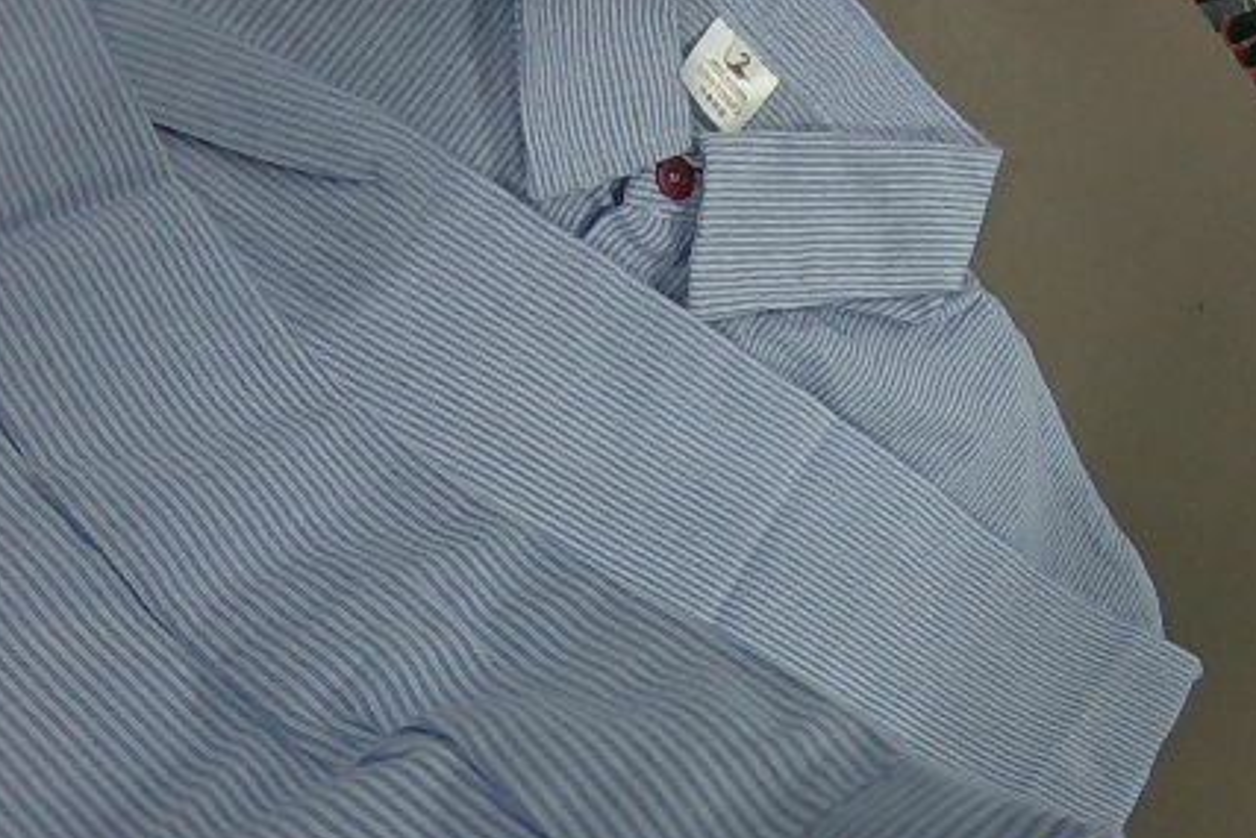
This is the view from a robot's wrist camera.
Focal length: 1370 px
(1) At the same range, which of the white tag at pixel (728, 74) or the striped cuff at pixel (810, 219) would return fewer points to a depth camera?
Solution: the white tag
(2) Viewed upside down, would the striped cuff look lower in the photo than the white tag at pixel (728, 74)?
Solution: no
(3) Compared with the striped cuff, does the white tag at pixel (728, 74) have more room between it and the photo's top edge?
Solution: no
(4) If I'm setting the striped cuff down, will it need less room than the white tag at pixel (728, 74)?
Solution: no
